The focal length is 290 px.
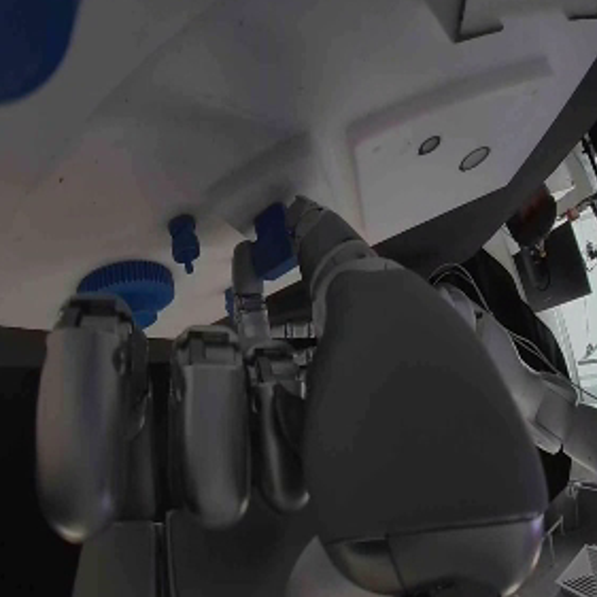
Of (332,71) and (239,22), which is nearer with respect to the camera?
(239,22)

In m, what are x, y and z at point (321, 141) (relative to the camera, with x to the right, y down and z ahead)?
(0.010, -0.055, 0.116)

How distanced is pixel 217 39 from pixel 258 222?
0.08 meters

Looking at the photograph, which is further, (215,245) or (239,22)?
(215,245)

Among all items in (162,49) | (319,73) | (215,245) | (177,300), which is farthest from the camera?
(177,300)

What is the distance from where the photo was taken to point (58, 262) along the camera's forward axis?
11.3cm

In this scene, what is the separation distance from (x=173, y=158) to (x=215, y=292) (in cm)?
14.0

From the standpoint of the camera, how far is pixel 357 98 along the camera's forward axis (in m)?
0.10

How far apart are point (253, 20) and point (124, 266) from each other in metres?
0.12

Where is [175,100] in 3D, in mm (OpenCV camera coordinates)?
(-38, -49, 76)

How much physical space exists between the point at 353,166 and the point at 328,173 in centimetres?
1.3

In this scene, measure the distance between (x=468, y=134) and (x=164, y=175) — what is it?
15.2cm

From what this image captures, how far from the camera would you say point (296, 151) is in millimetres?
115

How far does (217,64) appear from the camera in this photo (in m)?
0.07

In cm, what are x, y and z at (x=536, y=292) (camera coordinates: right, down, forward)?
(143.7, -4.0, 135.8)

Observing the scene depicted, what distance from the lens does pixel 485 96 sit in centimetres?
10.4

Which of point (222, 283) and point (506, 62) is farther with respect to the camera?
point (222, 283)

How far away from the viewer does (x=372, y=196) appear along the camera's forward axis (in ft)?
0.55

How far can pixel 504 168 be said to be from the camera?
190mm

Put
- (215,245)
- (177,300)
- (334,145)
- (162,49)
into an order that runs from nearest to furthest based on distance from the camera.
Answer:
(162,49), (334,145), (215,245), (177,300)

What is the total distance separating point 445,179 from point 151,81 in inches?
7.04

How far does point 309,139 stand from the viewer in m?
0.11

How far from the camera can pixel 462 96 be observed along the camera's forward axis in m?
0.10
